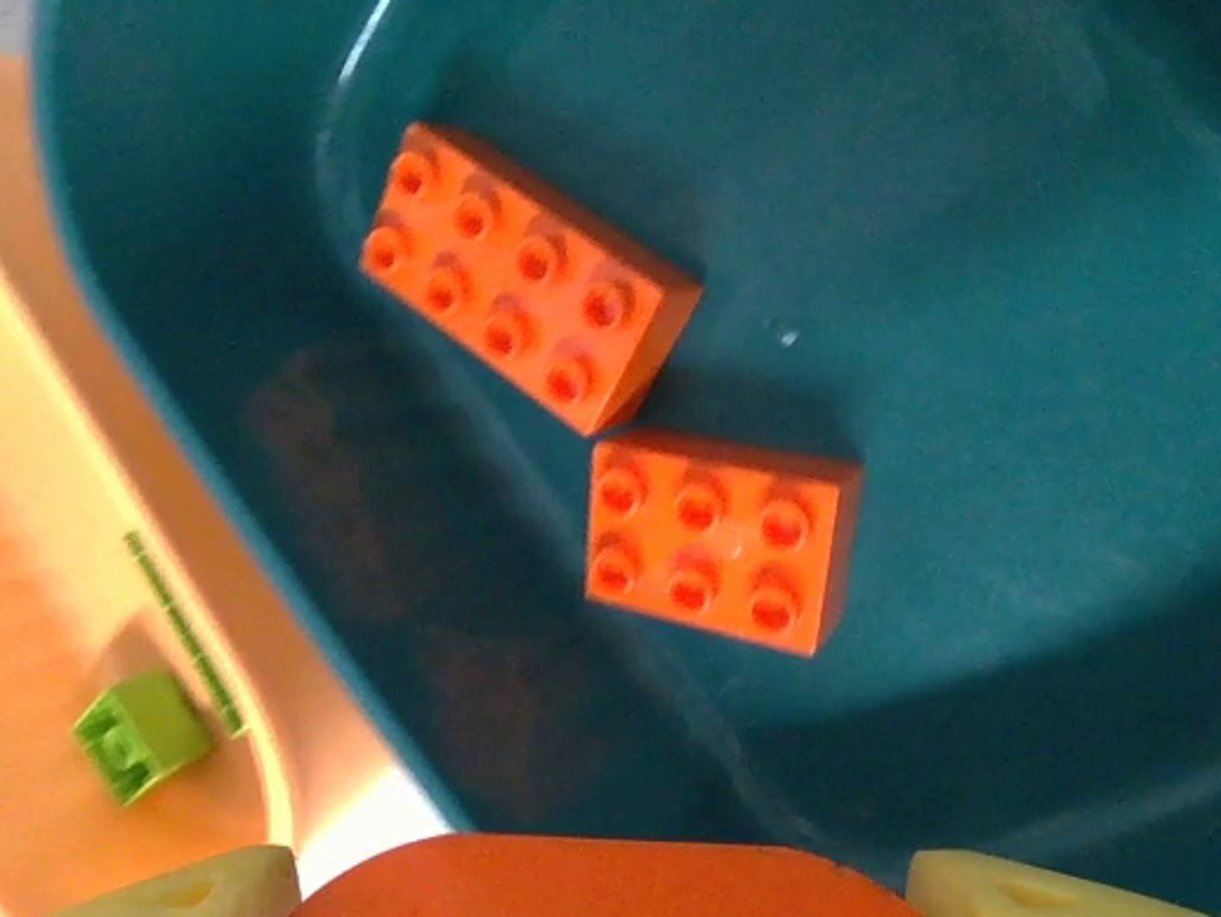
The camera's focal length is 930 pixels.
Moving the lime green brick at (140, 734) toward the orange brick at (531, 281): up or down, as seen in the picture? Up
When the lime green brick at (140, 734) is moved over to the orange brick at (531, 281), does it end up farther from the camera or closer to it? Closer
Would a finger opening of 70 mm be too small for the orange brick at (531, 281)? No
